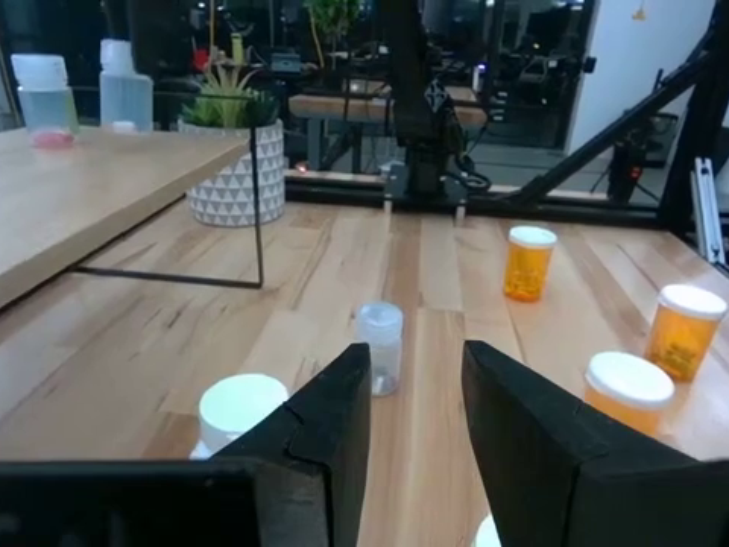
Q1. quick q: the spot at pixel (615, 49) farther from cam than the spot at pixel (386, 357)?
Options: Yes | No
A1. Yes

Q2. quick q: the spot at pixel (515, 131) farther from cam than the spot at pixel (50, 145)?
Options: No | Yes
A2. Yes

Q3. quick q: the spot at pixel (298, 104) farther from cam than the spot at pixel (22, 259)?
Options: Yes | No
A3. Yes

